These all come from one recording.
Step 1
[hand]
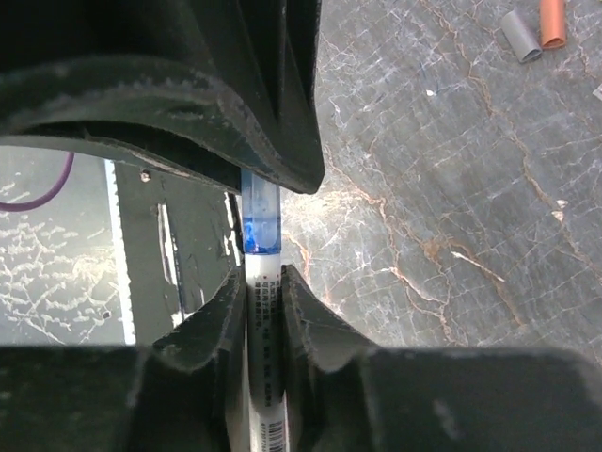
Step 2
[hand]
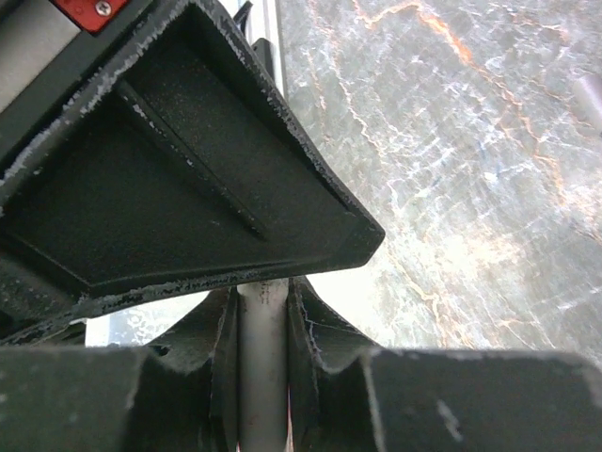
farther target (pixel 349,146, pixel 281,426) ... pixel 349,146
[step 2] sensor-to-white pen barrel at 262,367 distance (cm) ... 11
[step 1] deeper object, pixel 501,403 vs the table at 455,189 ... table at 455,189
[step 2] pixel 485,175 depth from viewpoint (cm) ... 25
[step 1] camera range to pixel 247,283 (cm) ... 12
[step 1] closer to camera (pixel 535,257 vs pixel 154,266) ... pixel 535,257
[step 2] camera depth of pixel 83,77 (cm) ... 6
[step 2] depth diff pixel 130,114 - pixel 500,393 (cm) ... 4
